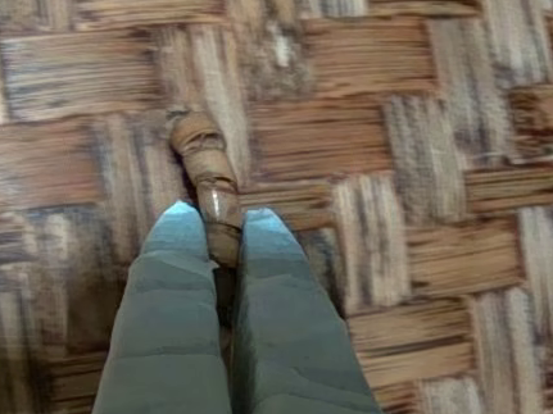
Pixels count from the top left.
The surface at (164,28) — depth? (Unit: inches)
Its depth is about 5 inches.
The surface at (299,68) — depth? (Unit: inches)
Its depth is about 6 inches.
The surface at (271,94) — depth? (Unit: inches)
Its depth is about 5 inches.
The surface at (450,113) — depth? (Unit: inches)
Its depth is about 6 inches.
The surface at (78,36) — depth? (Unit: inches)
Its depth is about 5 inches.
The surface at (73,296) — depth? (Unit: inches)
Its depth is about 5 inches.
